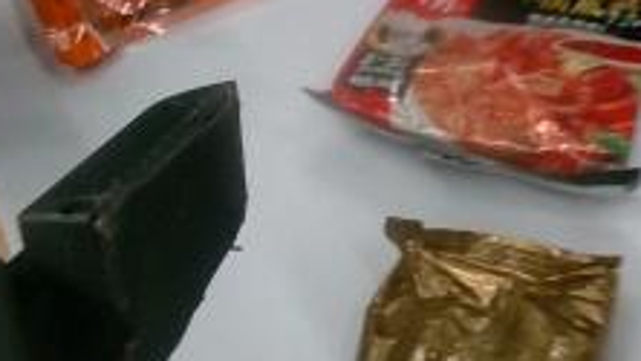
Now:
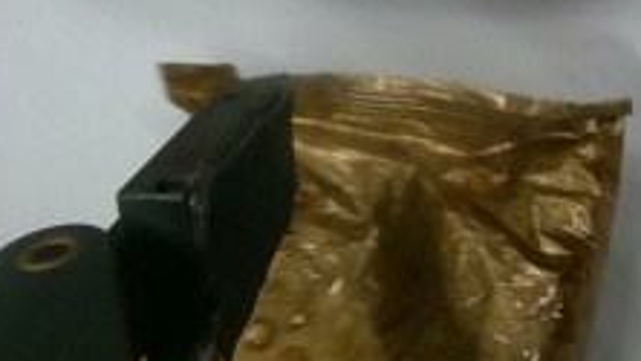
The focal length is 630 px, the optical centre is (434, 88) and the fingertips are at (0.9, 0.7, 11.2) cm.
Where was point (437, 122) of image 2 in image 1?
[523, 262]
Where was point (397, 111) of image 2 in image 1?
[502, 254]
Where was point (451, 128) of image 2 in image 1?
[530, 266]
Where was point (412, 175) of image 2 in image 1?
[510, 286]
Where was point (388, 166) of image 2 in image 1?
[498, 281]
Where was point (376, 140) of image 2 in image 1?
[490, 268]
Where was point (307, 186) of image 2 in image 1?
[453, 288]
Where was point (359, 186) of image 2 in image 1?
[482, 290]
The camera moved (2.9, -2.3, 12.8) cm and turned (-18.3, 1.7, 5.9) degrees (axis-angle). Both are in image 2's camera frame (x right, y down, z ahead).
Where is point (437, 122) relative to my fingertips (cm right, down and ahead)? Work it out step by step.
Same point in image 1: (523, 262)
Lens distortion: small
With the camera's turn undone = (523, 262) rotated by (18.3, -1.7, -5.9) degrees = (508, 48)
Disparity in y = 48 - 122 = -74 px
Pixels from centre = 48 - 88 = -40 px
Depth = (focal length * move down - pixels from centre * move ahead) / disparity = (630 * (-2.3) - (-40) * 12.8) / (-74) = (-1449 - (-512)) / (-74) = -937 / (-74) = 12.7 cm
Right of the camera = (x - centre x) * depth / focal length = (437 - 434) * 12.7 / 630 = 0.1 cm
Down from the camera = (y - centre y) * depth / focal length = (122 - 88) * 12.7 / 630 = 0.7 cm
Offset = (right, down, depth) - fingertips = (0.1, 0.7, 12.7) - (0.9, 0.7, 11.2) = (-0.8, 0.0, 1.5) cm
Would closing now pinch that exact spot? maybe
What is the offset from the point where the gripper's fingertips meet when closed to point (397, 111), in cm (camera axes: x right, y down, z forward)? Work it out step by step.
Same point in image 1: (502, 254)
Lens distortion: small
With the camera's turn undone = (502, 254) rotated by (18.3, -1.7, -5.9) degrees = (487, 43)
Disparity in x = 487 - 397 = 90 px
Pixels from centre = 487 - 434 = 53 px
Depth = (focal length * move right - pixels from centre * move ahead) / disparity = (630 * 2.9 - 53 * 12.8) / 90 = (1827 - 678.4) / 90 = 1148.6 / 90 = 12.8 cm
Right of the camera = (x - centre x) * depth / focal length = (397 - 434) * 12.8 / 630 = -0.8 cm
Down from the camera = (y - centre y) * depth / focal length = (111 - 88) * 12.8 / 630 = 0.5 cm
Offset = (right, down, depth) - fingertips = (-0.8, 0.5, 12.8) - (0.9, 0.7, 11.2) = (-1.7, -0.2, 1.6) cm
Would closing now pinch that exact spot? no
